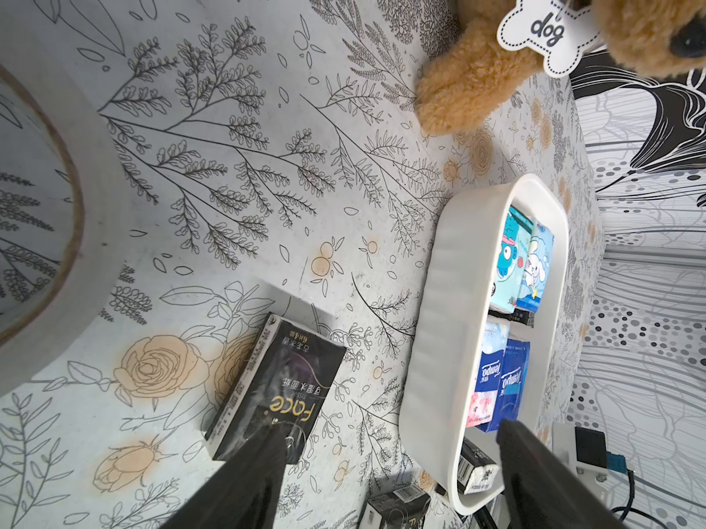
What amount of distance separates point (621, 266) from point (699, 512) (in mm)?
506

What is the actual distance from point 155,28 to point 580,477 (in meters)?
0.463

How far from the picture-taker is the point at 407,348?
246 mm

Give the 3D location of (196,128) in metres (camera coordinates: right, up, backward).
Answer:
(-0.067, 0.056, -0.139)

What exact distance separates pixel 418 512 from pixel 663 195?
71.3cm

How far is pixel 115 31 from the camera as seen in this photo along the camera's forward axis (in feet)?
0.397

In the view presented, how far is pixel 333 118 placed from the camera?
0.586 ft

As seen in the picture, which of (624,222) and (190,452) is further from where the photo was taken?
(624,222)

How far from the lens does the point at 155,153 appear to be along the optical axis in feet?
0.432

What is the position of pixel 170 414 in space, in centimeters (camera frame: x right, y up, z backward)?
(-8.2, -6.4, -14.6)

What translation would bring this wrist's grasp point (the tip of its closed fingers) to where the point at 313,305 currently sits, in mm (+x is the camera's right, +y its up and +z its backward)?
(-34, 28, -90)

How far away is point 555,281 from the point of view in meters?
0.292

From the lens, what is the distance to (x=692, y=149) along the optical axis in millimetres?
432

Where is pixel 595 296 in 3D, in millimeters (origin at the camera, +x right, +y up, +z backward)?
(660, -80, -744)

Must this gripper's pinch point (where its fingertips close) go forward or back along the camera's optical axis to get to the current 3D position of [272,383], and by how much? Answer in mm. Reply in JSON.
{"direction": "forward", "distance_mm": 54}

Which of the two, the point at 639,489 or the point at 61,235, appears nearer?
the point at 61,235

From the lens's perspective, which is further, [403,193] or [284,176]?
[403,193]

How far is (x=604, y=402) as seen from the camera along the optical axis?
66.2 centimetres

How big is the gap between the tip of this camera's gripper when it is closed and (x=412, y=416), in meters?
0.148

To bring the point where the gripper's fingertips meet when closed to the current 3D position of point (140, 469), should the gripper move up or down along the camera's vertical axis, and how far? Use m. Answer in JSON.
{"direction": "down", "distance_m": 0.033}

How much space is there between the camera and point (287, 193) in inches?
6.60

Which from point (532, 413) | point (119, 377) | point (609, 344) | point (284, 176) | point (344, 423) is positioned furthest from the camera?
point (609, 344)

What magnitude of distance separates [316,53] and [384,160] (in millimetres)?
70

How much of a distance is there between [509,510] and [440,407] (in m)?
0.129

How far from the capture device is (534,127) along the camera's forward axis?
351 mm

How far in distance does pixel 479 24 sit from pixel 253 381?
23.6 centimetres

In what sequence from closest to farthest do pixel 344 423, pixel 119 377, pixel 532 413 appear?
1. pixel 119 377
2. pixel 344 423
3. pixel 532 413
